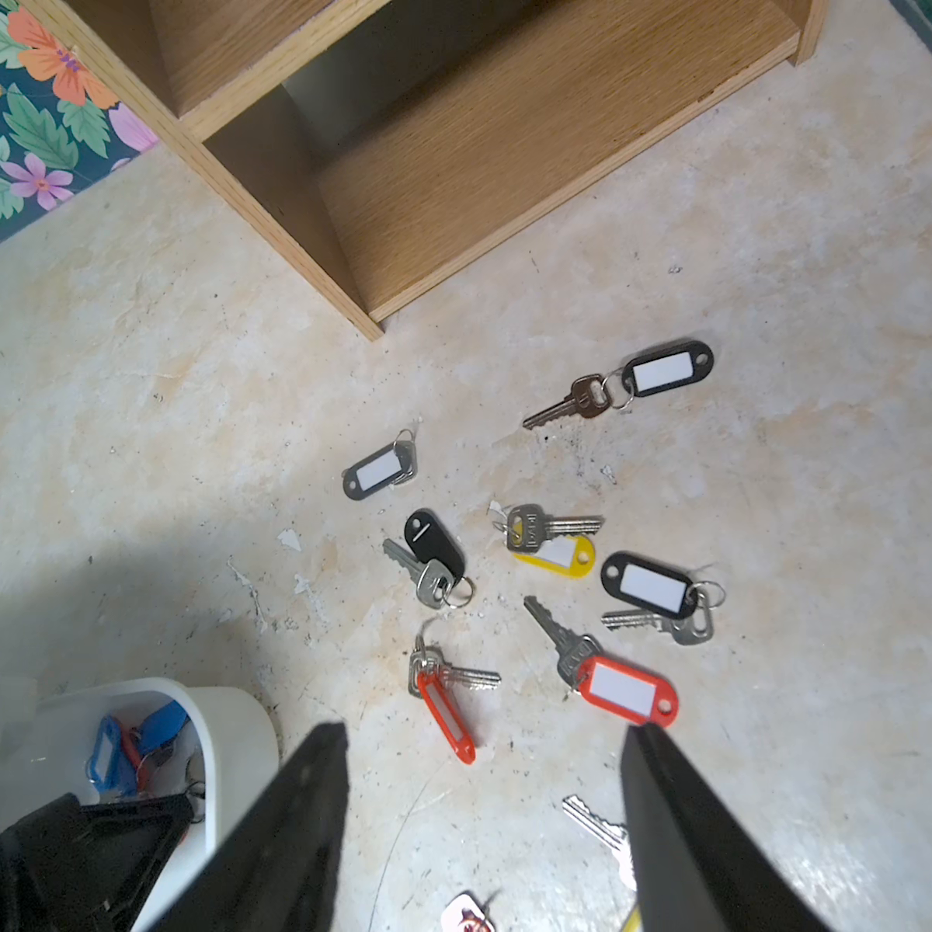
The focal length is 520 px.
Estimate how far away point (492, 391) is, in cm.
32.6
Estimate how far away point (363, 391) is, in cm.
35.5
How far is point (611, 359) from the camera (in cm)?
30.6
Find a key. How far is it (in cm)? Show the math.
Pixel: (588, 399)
Edges: (526, 418), (606, 390)
Span in pixels = √((606 − 526)² + (418 − 390)²) = 85 px
Real span ≈ 4.8 cm
Distance from the camera = focal length × real span / span in pixels = 520 × 4.8 / 85 = 29.4 cm
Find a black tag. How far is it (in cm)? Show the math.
Pixel: (427, 538)
Edges: (411, 515), (456, 578)
Span in pixels = √((456 − 411)² + (578 − 515)²) = 77 px
Real span ≈ 4.5 cm
Distance from the camera = focal length × real span / span in pixels = 520 × 4.5 / 77 = 30.4 cm
